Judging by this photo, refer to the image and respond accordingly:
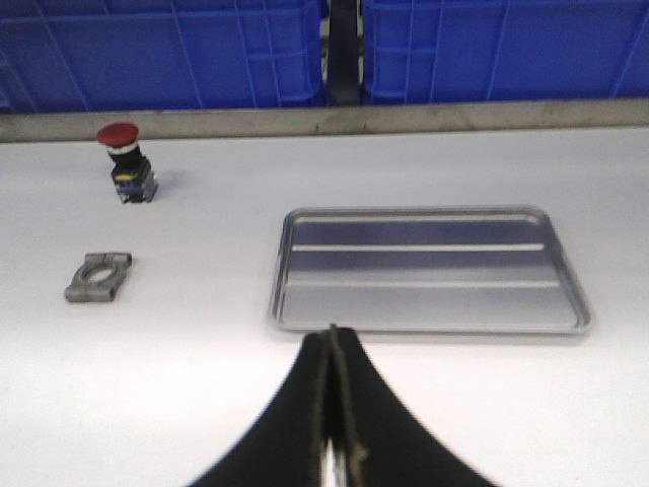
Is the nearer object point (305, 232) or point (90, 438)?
point (90, 438)

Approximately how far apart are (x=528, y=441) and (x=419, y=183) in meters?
0.26

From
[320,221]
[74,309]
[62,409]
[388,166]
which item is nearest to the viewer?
[62,409]

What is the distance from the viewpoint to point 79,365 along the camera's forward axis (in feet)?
1.17

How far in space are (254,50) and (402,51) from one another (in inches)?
6.06

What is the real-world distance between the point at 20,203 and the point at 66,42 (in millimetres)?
176

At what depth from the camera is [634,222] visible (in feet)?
1.41

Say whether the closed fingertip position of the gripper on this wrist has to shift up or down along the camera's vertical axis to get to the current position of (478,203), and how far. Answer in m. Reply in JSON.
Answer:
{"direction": "up", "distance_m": 0.059}

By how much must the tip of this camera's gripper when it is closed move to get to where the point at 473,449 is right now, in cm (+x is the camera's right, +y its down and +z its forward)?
(8.4, 9.5, 17.6)

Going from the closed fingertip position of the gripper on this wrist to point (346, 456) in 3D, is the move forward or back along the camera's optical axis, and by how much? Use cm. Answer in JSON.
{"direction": "back", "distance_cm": 4.4}

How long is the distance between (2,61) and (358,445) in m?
0.63

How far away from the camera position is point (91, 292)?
0.40m

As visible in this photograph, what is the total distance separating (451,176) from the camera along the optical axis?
0.50 meters

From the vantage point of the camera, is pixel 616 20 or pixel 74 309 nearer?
pixel 74 309

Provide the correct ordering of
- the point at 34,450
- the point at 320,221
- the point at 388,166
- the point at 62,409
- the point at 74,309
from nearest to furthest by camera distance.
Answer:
1. the point at 34,450
2. the point at 62,409
3. the point at 74,309
4. the point at 320,221
5. the point at 388,166

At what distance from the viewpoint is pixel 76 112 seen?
1.946 ft

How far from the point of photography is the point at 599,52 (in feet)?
1.64

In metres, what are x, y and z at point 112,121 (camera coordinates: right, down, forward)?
(-0.254, -0.131, 0.587)

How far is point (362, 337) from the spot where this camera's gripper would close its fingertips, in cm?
24.5

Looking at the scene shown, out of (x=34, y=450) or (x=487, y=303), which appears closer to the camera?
(x=34, y=450)

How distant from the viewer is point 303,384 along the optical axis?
0.291 feet

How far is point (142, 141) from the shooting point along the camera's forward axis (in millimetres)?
592

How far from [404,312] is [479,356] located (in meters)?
0.06

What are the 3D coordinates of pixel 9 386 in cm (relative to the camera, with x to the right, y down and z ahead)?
(-22.1, 10.6, 34.8)

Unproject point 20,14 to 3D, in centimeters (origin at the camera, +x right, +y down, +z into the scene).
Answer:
(-31.0, -22.0, 50.4)

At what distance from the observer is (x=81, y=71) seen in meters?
0.55

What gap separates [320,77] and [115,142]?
0.776 feet
